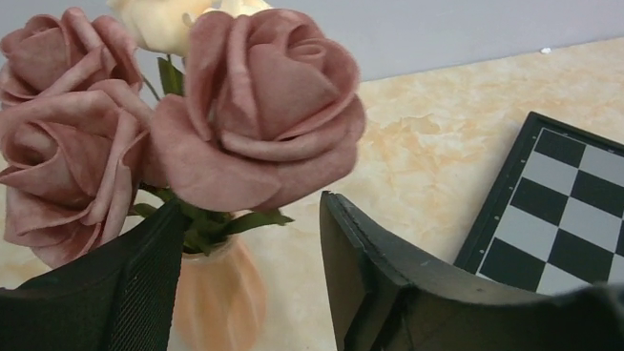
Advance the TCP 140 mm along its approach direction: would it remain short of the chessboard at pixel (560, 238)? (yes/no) No
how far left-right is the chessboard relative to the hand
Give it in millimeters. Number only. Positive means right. +221
